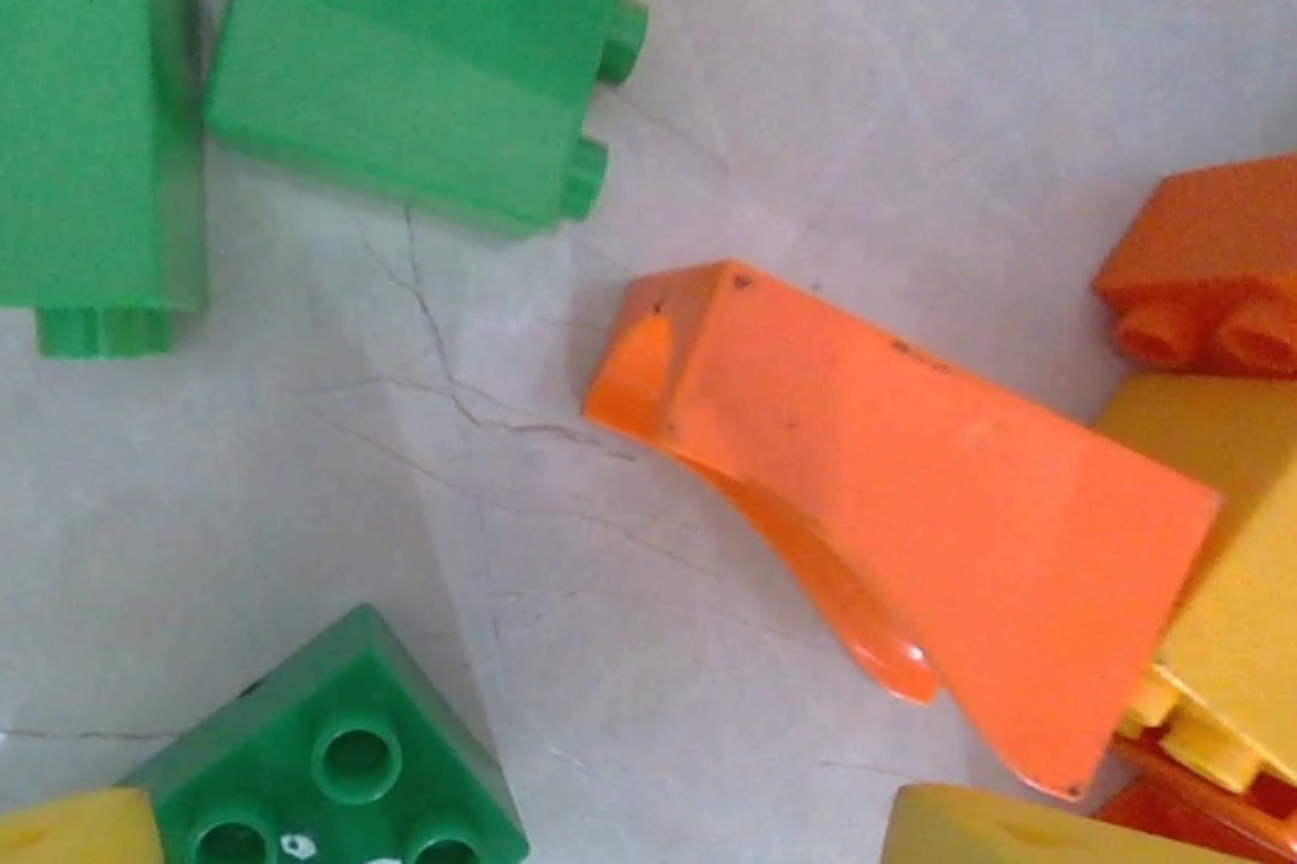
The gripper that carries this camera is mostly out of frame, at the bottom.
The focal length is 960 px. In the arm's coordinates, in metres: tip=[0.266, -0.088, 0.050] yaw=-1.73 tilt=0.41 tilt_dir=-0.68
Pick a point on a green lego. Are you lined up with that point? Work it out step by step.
Green lego: pixel (334, 808)
Going straight down, the gripper lands at: (488, 770)
Offset right in the image ~ -0.018 m
Offset up in the image ~ -0.003 m
Image right, in the arm's axes = (cos(yaw), sin(yaw)) = (cos(-1.73), sin(-1.73)) = (-0.159, -0.987)
Image up, in the arm's axes = (-sin(yaw), cos(yaw)) = (0.987, -0.159)
Move = offset right * image right + offset up * image up = -0.018 * (-0.159, -0.987) + (-0.003) * (0.987, -0.159) = (0.000, 0.018) m
Goal = tip + move = (0.266, -0.088) + (0.000, 0.018) = (0.266, -0.070) m
Length of the move = sqrt(0.000**2 + 0.018**2) = 0.018 m
Lined up (within 0.02 m)? 0.018 < 0.02, so yes
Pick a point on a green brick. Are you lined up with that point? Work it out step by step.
Green brick: pixel (424, 33)
Going straight down, the gripper lands at: (488, 770)
Offset right in the image ~ -0.006 m
Offset up in the image ~ 0.080 m
Image right, in the arm's axes = (cos(yaw), sin(yaw)) = (cos(-1.73), sin(-1.73)) = (-0.159, -0.987)
Image up, in the arm's axes = (-sin(yaw), cos(yaw)) = (0.987, -0.159)
Move = offset right * image right + offset up * image up = -0.006 * (-0.159, -0.987) + 0.080 * (0.987, -0.159) = (0.080, -0.007) m
Goal = tip + move = (0.266, -0.088) + (0.080, -0.007) = (0.346, -0.095) m
Length of the move = sqrt(0.080**2 + (-0.007)**2) = 0.080 m
Lined up (within 0.02 m)? 0.080 >= 0.02, so no
